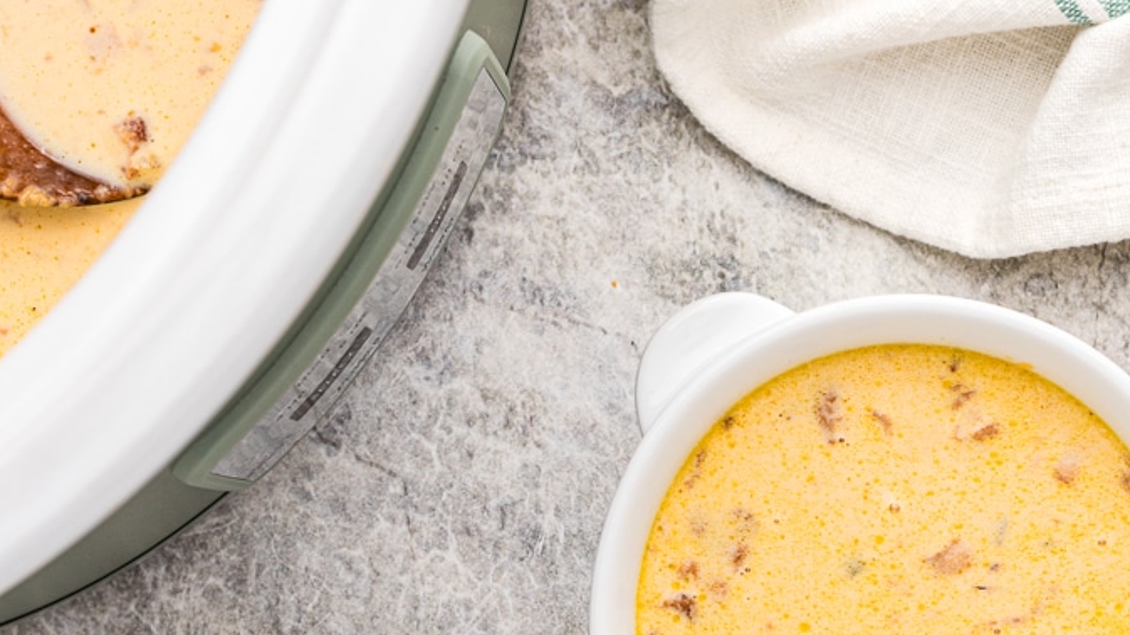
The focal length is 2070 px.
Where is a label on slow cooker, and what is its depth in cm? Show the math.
Pixel: (378, 294)
Endpoints: (251, 479), (504, 96)
Apparent size = sqrt((504 - 251)**2 + (479 - 96)**2) = 459 px
Physical size ~ 9.4 cm
Distance = focal length * physical size / apparent size = 2070 * 9.4 / 459 = 42.4 cm
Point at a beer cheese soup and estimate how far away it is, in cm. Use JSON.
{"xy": [910, 624], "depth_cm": 42.8}
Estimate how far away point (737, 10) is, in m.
0.457
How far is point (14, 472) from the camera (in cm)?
35.3
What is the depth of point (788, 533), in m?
0.429
